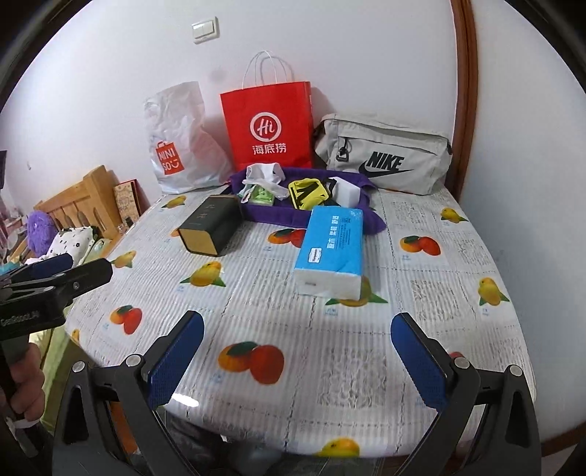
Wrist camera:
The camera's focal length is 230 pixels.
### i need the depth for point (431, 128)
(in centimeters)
Approximately 57.0 cm.

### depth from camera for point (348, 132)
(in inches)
Approximately 19.9 in.

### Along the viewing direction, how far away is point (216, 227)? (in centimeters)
Approximately 38.2 cm.

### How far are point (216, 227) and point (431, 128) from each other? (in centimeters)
Approximately 71.0 cm.

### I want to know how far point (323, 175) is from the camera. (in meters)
Approximately 0.577 m.

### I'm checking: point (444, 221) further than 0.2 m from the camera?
Yep.

